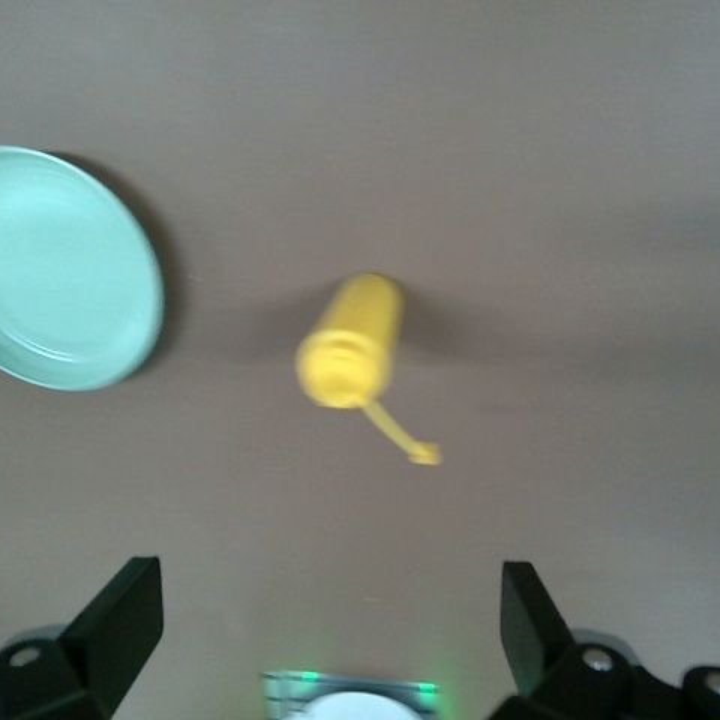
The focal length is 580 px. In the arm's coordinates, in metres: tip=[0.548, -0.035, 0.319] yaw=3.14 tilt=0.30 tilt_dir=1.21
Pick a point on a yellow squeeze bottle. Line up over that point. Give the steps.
Yellow squeeze bottle: pixel (344, 360)
Where the gripper would land: (400, 282)
Gap right in the image ≈ -0.024 m
Gap up in the image ≈ -0.006 m
Image right, in the arm's axes = (cos(yaw), sin(yaw)) = (cos(3.14), sin(3.14)) = (-1.000, 0.002)
Image up, in the arm's axes = (-sin(yaw), cos(yaw)) = (-0.002, -1.000)
Move = gap right × image right + gap up × image up = -0.024 × (-1.000, 0.002) + (-0.006) × (-0.002, -1.000) = (0.024, 0.006) m
Goal = tip + move = (0.548, -0.035) + (0.024, 0.006) = (0.572, -0.029) m
Distance to move = √(0.024² + 0.006²) = 0.025 m
Lined up to begin with (within 0.02 m)? 0.025 ≥ 0.02, so no
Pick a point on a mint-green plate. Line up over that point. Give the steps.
Mint-green plate: pixel (39, 269)
Where the gripper would land: (400, 282)
Gap right in the image ≈ -0.299 m
Gap up in the image ≈ 0.009 m
Image right, in the arm's axes = (cos(yaw), sin(yaw)) = (cos(3.14), sin(3.14)) = (-1.000, 0.002)
Image up, in the arm's axes = (-sin(yaw), cos(yaw)) = (-0.002, -1.000)
Move = gap right × image right + gap up × image up = -0.299 × (-1.000, 0.002) + 0.009 × (-0.002, -1.000) = (0.299, -0.010) m
Goal = tip + move = (0.548, -0.035) + (0.299, -0.010) = (0.847, -0.045) m
Distance to move = √(0.299² + (-0.010)²) = 0.299 m
Lined up to begin with (within 0.02 m)? 0.299 ≥ 0.02, so no
